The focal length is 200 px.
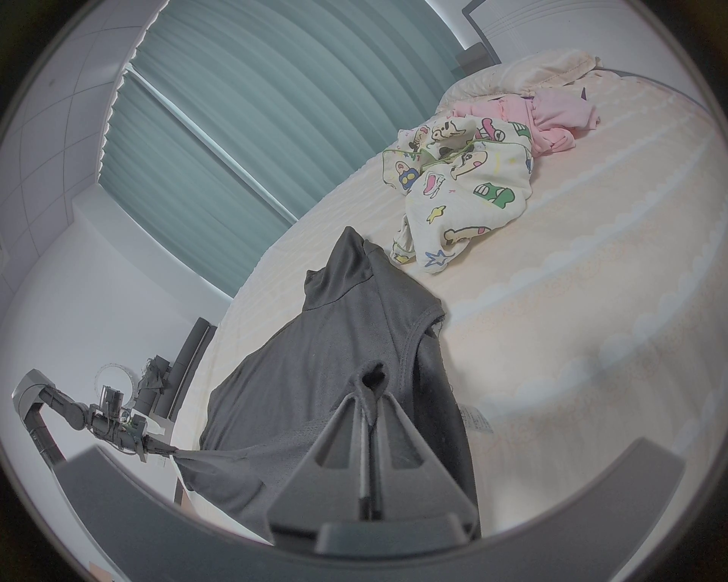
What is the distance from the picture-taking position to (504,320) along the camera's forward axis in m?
0.12

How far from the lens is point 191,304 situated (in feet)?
6.19

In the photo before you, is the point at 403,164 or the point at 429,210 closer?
the point at 429,210

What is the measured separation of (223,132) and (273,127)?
421 millimetres

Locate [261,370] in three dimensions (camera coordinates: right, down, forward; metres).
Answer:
(-0.177, 0.137, 0.306)

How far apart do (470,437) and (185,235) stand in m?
2.52

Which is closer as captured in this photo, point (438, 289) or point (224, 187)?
point (438, 289)

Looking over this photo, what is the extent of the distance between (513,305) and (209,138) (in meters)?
1.98

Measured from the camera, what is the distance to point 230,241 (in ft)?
5.60

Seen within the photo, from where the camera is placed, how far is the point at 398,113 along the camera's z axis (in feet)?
3.35

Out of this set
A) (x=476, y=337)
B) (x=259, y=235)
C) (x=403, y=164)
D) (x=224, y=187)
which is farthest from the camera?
(x=259, y=235)

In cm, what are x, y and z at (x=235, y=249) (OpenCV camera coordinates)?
(-131.7, -42.7, 178.1)

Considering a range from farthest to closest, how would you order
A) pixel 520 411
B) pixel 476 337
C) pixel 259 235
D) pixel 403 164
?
1. pixel 259 235
2. pixel 403 164
3. pixel 476 337
4. pixel 520 411

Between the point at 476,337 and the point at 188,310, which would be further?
the point at 188,310

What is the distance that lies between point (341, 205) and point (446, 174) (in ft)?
1.70

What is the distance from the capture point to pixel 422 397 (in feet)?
0.40

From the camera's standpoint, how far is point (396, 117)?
1.04m

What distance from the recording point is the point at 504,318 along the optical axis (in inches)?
4.82

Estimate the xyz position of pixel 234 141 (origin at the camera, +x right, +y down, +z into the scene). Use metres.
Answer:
(-0.968, -1.128, 1.086)

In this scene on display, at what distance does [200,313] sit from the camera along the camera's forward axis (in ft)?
6.38

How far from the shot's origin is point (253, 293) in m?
0.77

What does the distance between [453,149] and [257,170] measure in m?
1.60

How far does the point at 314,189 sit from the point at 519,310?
5.266 ft
